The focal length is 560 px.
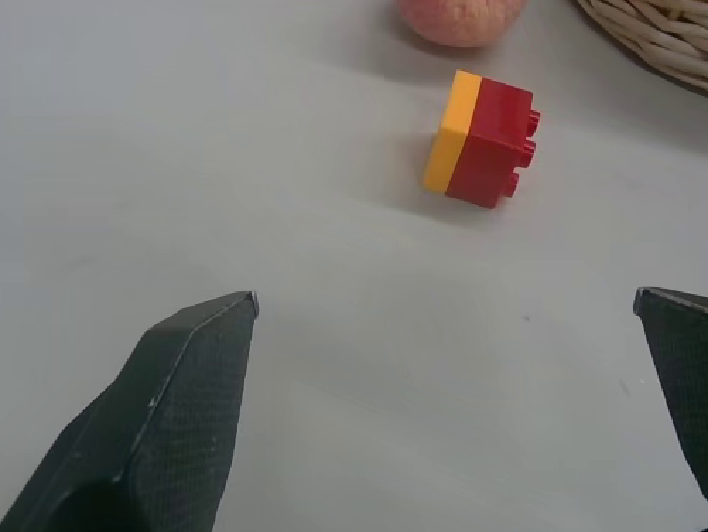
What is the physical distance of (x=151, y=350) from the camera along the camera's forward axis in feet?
0.236

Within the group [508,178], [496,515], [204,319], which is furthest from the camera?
[508,178]

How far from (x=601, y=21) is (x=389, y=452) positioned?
0.721ft

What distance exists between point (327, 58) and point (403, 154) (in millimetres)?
57

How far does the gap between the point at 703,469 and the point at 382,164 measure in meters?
0.142

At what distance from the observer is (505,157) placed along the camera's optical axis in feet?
0.572

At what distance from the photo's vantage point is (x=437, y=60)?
0.228m

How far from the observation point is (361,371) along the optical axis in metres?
0.151

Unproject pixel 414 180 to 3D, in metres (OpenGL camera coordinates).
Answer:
(0.021, 0.030, -0.194)

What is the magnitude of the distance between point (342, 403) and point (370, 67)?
0.140 m

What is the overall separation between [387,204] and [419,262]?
25 millimetres

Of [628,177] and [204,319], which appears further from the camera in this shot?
[628,177]

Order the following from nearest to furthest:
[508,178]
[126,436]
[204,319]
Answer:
[126,436] → [204,319] → [508,178]

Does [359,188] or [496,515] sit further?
[359,188]

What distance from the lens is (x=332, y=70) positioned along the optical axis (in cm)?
22.0

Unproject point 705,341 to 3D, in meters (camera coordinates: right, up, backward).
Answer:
(0.050, -0.011, -0.077)

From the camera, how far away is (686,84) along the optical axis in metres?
0.235

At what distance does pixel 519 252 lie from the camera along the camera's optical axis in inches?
7.07

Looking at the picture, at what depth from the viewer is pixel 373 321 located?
0.161 m

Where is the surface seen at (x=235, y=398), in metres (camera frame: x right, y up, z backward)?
(-0.019, -0.021, -0.091)

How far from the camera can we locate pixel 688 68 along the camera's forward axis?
227mm

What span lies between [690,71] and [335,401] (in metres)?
0.209
